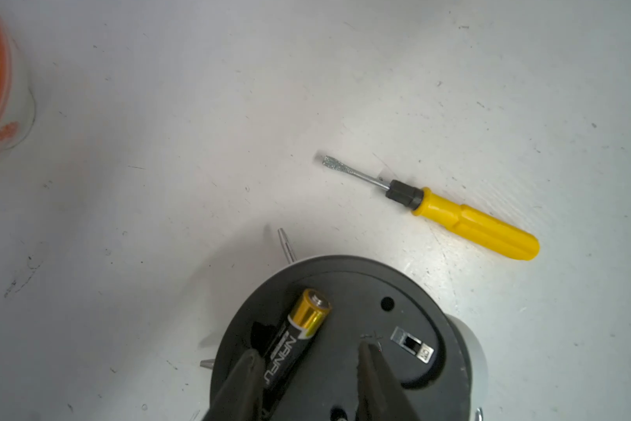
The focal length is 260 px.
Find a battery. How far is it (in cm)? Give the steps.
Pixel: (292, 338)
Edges: (275, 333), (303, 351)
Size in pixels = √((303 - 275)² + (351 - 333)²) = 33 px
True size ≈ 1.6 cm
Depth = focal length · true size / size in pixels = 260 · 1.6 / 33 = 12.6 cm
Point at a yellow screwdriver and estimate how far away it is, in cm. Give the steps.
Pixel: (475, 225)
Edges: (324, 156), (537, 254)
Size in pixels = √((537 - 324)² + (254 - 156)²) = 234 px
True size ≈ 14.6 cm
Depth = focal length · true size / size in pixels = 260 · 14.6 / 234 = 16.2 cm
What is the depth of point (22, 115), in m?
0.160
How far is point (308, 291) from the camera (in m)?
0.133
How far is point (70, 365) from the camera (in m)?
0.170
